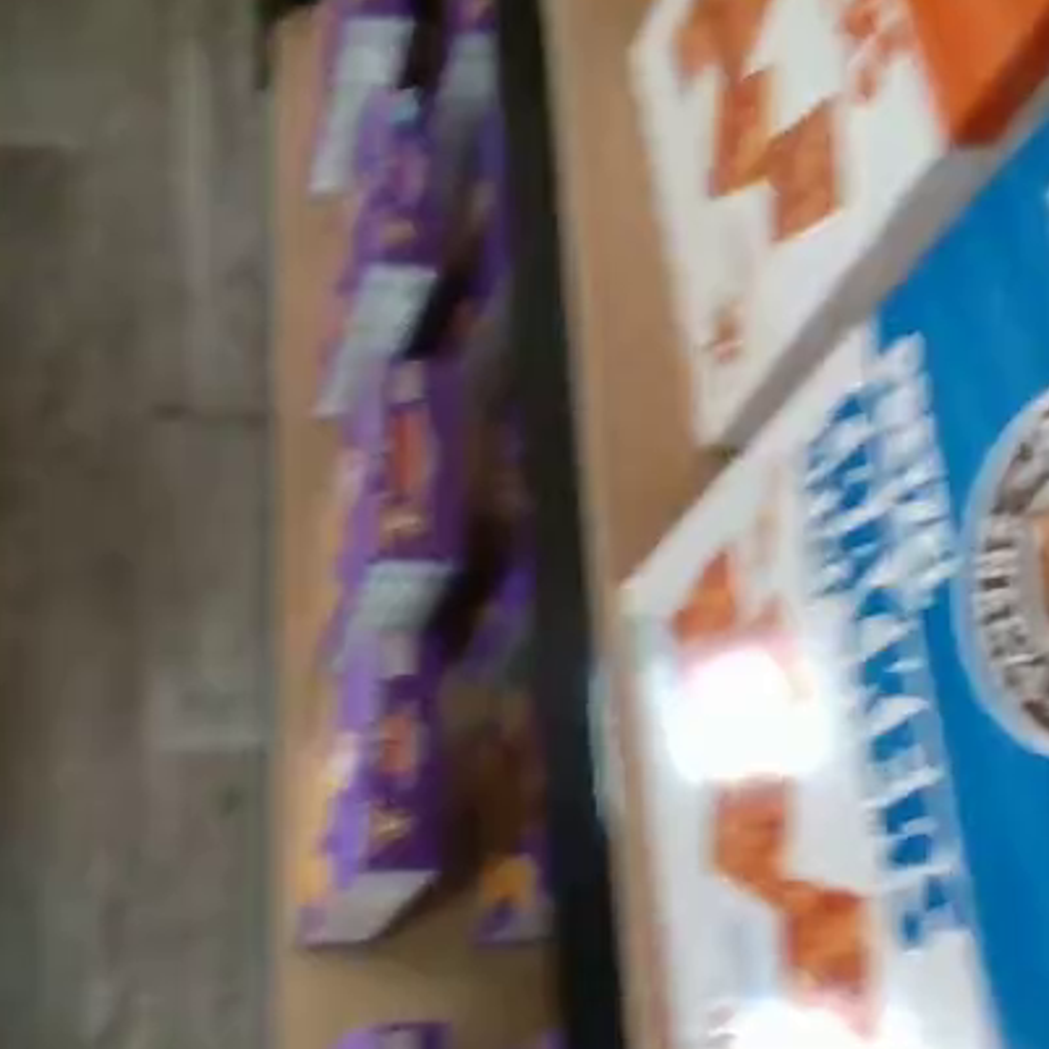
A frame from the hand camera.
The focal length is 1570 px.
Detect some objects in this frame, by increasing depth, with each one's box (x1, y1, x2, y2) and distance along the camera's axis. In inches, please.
purple snack box: [298, 633, 445, 947]; 33.1 in
purple snack box: [340, 358, 466, 644]; 36.2 in
purple snack box: [463, 544, 534, 683]; 40.4 in

